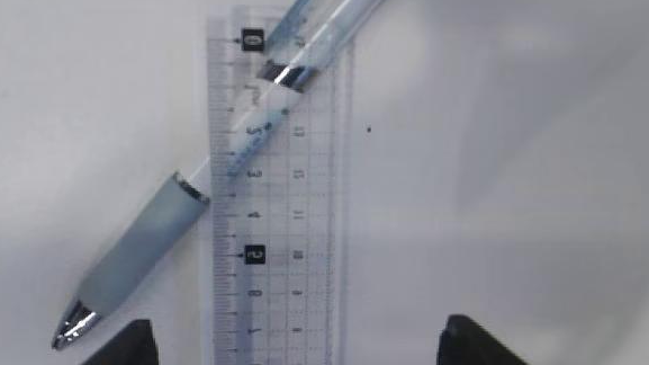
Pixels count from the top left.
The remaining forward travel before the fingers are even with the ruler at (277, 261) is 23 millimetres.
The lateral correction needed for the blue-grey pen at (149, 243) is to the left.
In the left-right direction, the ruler at (277, 261) is displaced from the claw by 4 millimetres left.
